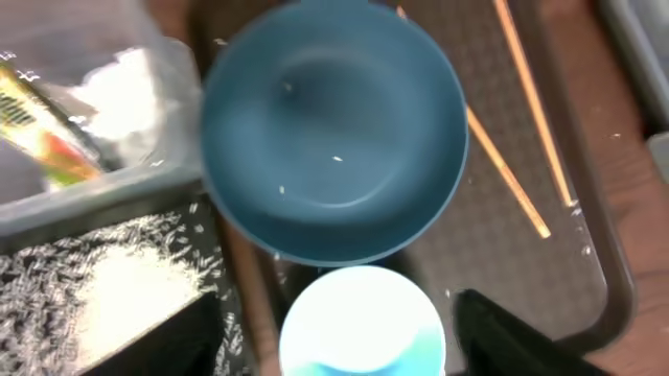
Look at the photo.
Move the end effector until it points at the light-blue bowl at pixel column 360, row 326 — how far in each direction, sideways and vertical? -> 20 mm right, then 154 mm down
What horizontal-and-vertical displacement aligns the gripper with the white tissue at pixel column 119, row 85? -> 170 mm left, then 29 mm up
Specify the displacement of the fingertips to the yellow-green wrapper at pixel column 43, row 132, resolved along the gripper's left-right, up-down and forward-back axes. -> 211 mm left, then 2 mm up, then 164 mm forward
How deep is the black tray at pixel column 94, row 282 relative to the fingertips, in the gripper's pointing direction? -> 151 mm
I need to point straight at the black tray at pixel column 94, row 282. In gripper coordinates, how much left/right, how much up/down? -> 207 mm left, then 126 mm down
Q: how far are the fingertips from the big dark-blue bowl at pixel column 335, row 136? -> 215 mm
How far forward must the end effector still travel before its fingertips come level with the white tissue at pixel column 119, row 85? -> 202 mm
